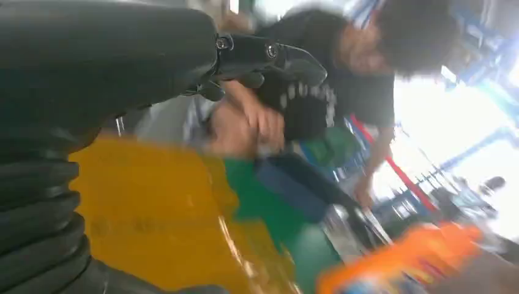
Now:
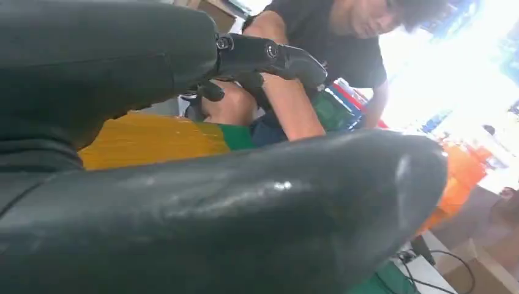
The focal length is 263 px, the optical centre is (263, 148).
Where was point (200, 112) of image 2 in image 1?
[207, 132]
